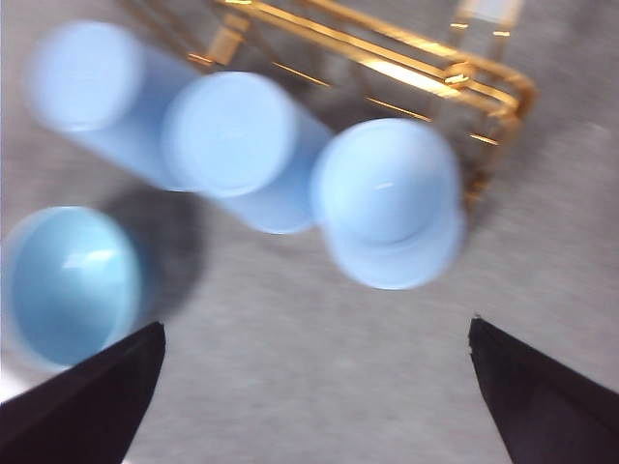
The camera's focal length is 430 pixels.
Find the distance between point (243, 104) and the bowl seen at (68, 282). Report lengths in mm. 272 millimetres.
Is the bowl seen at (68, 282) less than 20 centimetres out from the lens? No.
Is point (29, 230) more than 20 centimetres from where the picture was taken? Yes.
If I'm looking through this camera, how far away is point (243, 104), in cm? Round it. 20 centimetres.
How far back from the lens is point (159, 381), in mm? 369 millimetres.
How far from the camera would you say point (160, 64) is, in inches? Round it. 9 inches.
